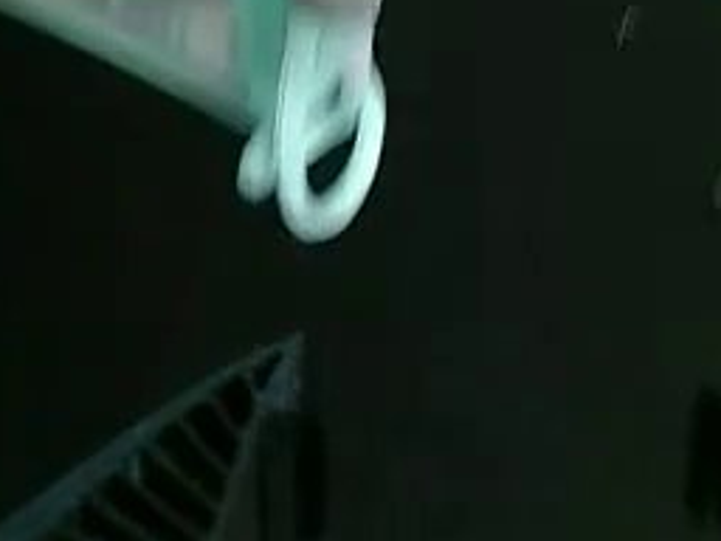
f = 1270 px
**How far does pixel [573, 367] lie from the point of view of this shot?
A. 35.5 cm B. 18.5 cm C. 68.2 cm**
A

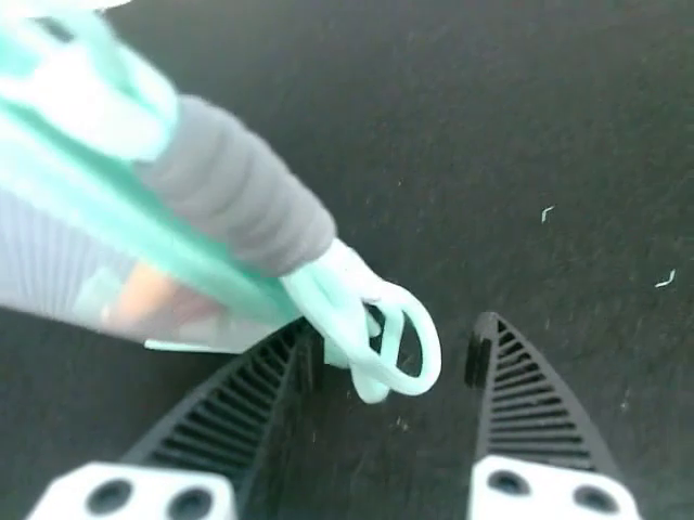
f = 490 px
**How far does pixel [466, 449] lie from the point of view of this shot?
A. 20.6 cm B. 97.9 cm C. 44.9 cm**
A

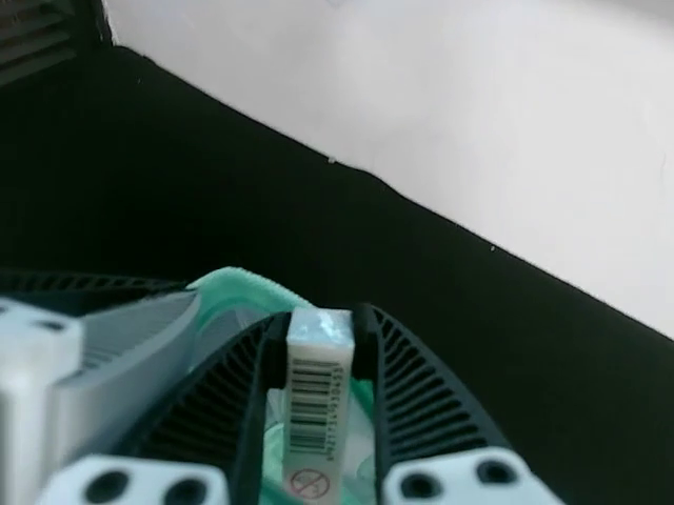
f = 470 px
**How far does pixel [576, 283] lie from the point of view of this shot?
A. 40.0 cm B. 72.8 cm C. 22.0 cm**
A

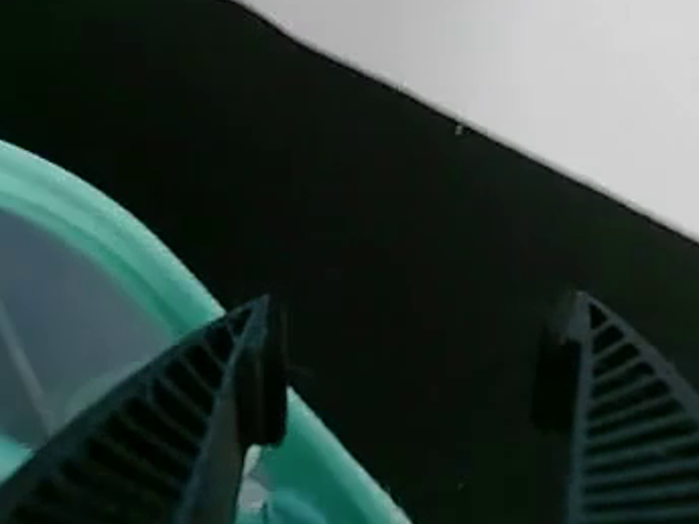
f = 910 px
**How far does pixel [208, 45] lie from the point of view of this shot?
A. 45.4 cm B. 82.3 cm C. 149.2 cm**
A

